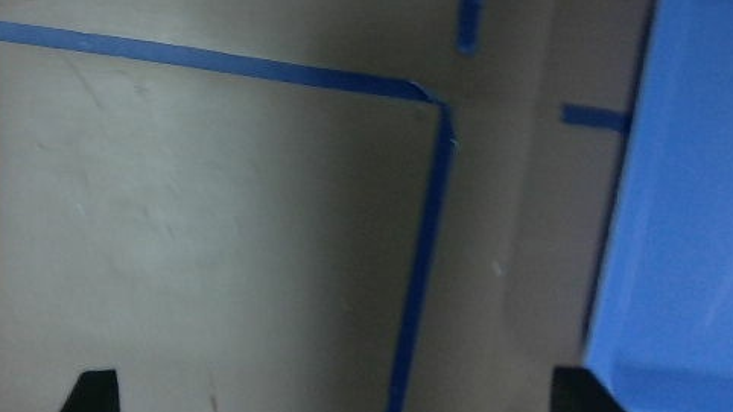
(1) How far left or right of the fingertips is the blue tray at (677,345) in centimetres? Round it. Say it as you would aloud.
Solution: Right twenty-one centimetres
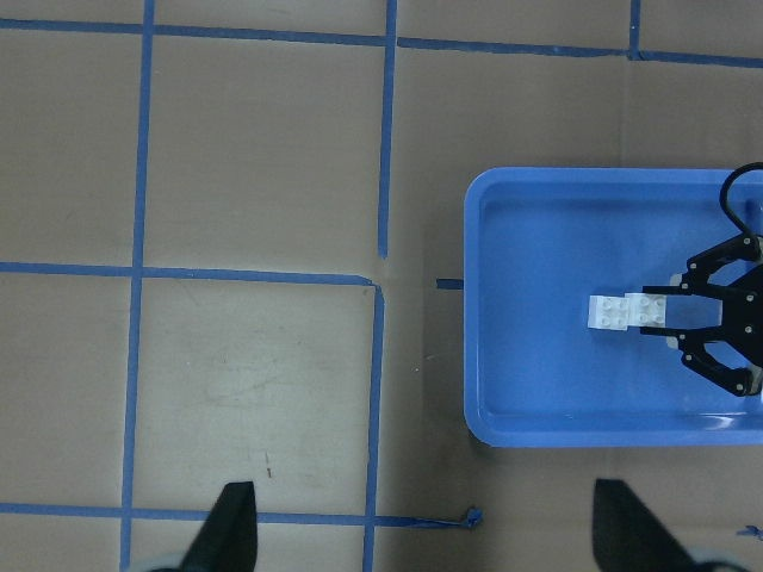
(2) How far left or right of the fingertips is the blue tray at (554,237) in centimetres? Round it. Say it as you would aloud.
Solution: Right sixteen centimetres
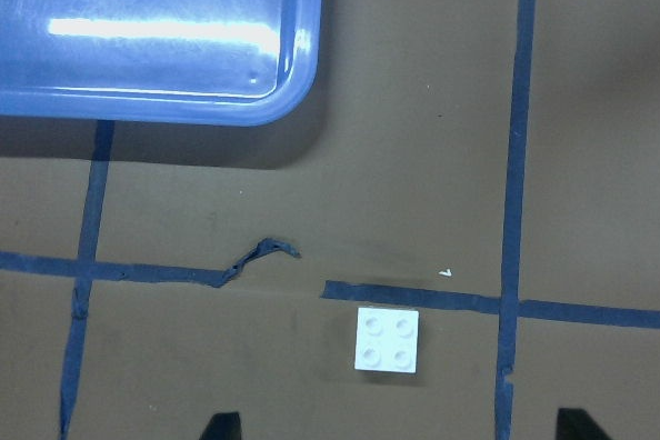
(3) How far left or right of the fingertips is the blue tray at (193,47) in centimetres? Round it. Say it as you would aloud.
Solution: Left eleven centimetres
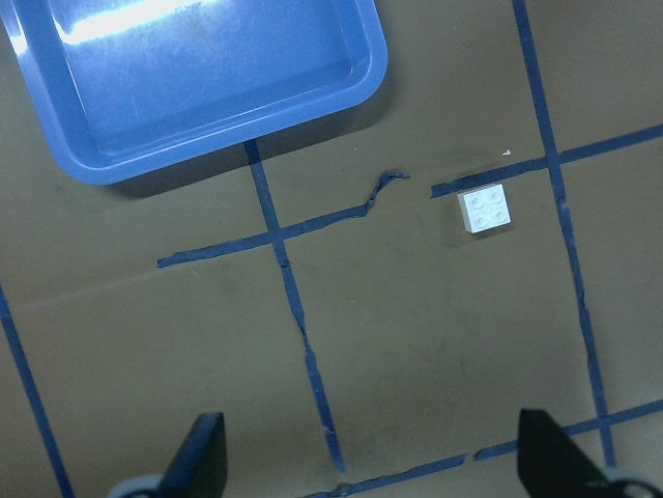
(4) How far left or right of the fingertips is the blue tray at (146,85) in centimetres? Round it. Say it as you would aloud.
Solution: Left sixteen centimetres
